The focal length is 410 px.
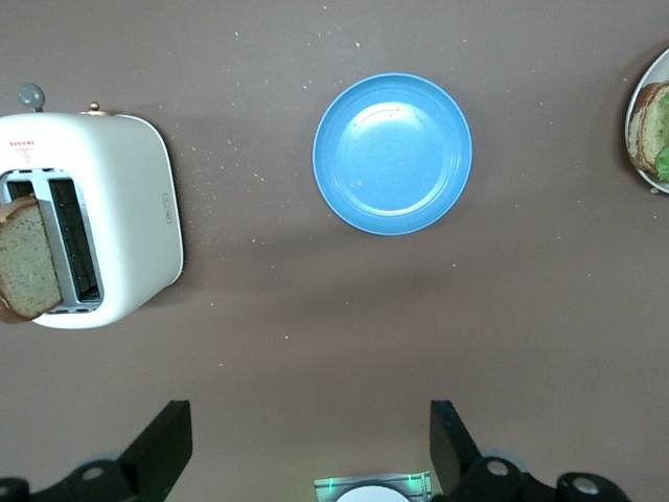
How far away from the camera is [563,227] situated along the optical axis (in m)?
0.55

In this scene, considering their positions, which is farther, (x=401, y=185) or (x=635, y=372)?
(x=635, y=372)

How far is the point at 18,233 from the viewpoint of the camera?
14.58 inches

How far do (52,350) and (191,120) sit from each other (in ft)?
1.39

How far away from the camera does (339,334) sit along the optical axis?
1.985 feet

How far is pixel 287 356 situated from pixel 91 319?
28.0cm

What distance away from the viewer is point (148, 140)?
48.8 centimetres

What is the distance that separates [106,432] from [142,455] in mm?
685

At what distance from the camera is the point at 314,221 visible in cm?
55.7

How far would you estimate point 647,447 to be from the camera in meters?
0.65

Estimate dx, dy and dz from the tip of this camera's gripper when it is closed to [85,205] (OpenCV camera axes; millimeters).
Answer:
(-237, -111, 228)

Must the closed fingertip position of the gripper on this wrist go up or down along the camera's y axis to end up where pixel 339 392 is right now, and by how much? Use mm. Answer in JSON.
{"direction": "down", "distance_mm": 153}

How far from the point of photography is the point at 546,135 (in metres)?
0.52

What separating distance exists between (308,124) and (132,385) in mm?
488

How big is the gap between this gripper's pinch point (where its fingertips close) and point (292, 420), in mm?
532

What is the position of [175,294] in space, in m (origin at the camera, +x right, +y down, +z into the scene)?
(-0.239, 0.057, 0.593)

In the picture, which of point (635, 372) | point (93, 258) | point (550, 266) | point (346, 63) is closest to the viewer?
point (93, 258)

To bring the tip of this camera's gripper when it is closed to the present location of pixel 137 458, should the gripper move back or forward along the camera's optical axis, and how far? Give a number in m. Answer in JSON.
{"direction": "back", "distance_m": 0.050}

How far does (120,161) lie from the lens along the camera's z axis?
0.42 metres

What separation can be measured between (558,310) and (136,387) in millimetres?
658

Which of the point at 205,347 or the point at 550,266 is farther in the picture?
the point at 205,347

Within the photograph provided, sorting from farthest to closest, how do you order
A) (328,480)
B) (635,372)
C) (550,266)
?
(328,480) > (635,372) > (550,266)

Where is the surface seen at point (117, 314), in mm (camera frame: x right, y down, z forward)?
(-235, 63, 430)

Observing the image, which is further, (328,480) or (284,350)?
(328,480)

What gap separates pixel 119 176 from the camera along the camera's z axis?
0.41 metres

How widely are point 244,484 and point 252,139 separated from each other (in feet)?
1.87

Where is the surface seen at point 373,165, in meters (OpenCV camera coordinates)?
(0.046, -0.117, 0.527)
